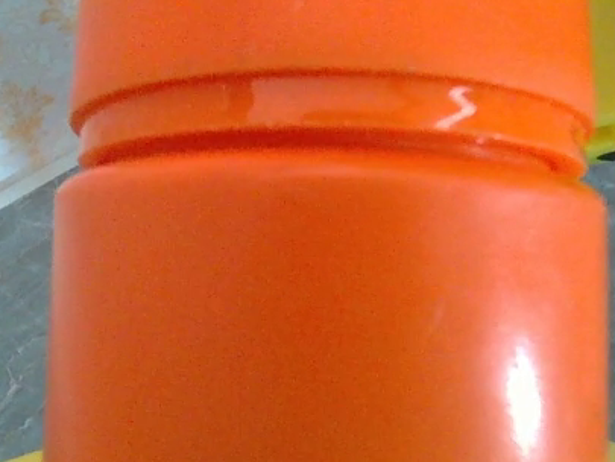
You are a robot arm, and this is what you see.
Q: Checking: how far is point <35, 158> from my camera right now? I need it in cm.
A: 49.2 cm
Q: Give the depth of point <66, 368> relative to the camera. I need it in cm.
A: 5.7 cm
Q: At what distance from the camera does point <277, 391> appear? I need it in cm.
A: 4.7 cm
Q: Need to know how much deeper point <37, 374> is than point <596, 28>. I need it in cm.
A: 23.8 cm
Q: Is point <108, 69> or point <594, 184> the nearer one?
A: point <108, 69>
